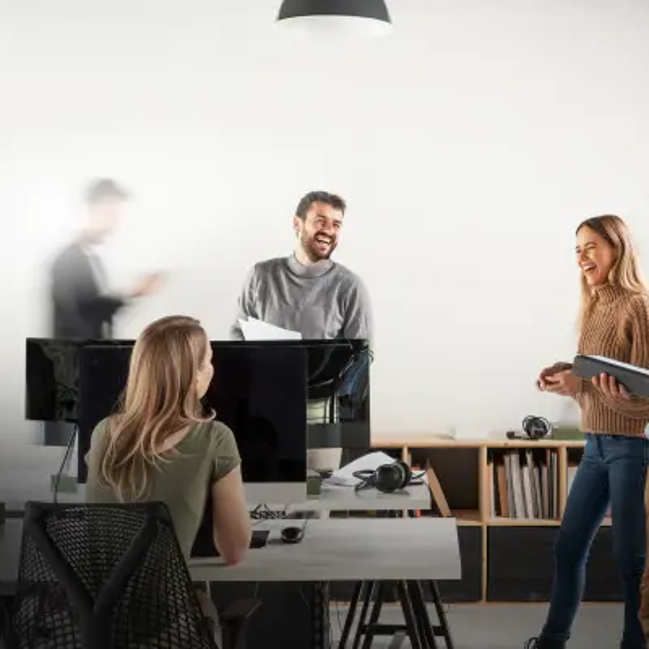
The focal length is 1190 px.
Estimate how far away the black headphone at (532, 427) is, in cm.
544.5
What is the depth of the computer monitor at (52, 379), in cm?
365.4
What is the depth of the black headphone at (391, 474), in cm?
397.3
